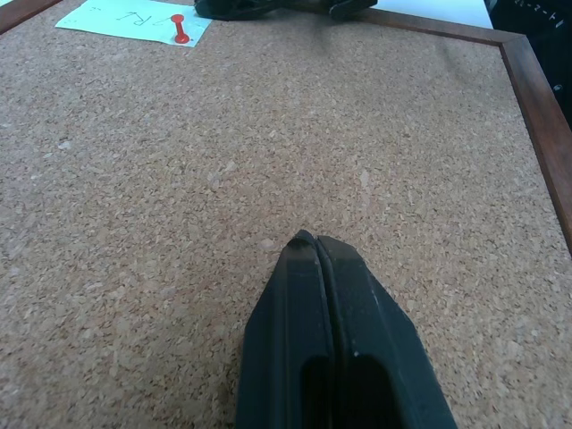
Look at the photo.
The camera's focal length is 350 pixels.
Which one's further back, the point at column 530, row 54 or the point at column 110, row 313? Answer: the point at column 530, row 54
Who is nearer to the camera, the point at column 113, row 61 or the point at column 169, row 183? Answer: the point at column 169, row 183
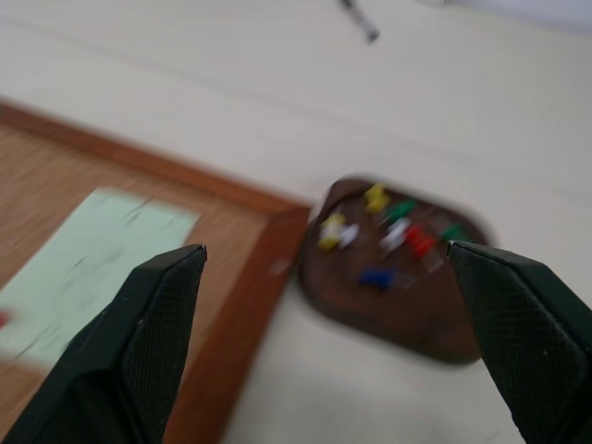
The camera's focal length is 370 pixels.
Which one's further back, the point at column 500, row 252 or the point at column 124, row 250? Answer: the point at column 124, row 250
Who is nearer to the camera, the point at column 283, row 252 or the point at column 167, row 400? Answer: the point at column 167, row 400
